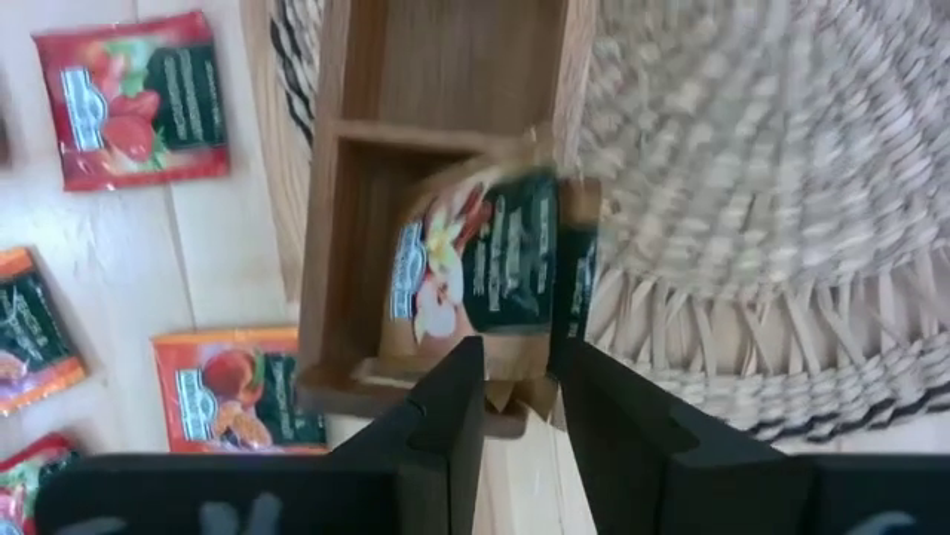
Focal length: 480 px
1. up or down in the cam view to aim at the red strawberry sachet @ column 134, row 88
A: up
B: down
A: up
2. Moving forward 10 inches along where it's aimed, does the hand stay short of the red strawberry sachet @ column 134, row 88?
A: Yes
B: No
B: No
3. The red strawberry sachet @ column 134, row 88: left or right of the hand?
A: left
B: right
A: left
